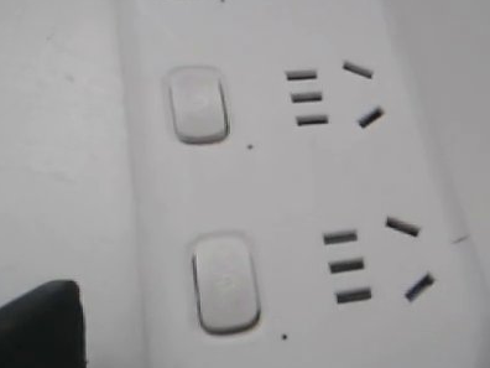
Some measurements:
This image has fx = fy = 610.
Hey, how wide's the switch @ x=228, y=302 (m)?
0.01 m

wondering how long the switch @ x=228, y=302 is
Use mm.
19 mm

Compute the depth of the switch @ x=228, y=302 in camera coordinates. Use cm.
12 cm

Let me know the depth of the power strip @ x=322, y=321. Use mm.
119 mm

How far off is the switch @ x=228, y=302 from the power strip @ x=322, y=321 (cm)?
2 cm

